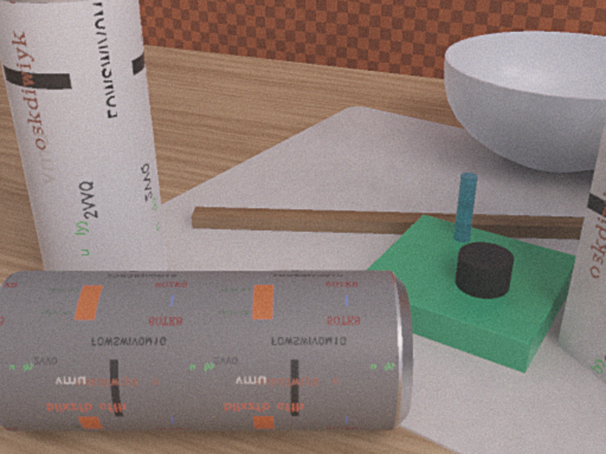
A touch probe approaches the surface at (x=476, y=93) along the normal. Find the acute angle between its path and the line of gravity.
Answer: 87°
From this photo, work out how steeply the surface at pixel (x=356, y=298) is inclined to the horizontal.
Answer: 15°
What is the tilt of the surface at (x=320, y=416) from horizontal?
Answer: 77°
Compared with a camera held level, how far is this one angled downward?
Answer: 29°
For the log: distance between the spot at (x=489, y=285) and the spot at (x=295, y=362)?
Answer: 106 mm
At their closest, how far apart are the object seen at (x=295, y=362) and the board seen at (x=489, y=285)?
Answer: 24 mm
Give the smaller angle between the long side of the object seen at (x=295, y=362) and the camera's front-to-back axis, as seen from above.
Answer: 90°
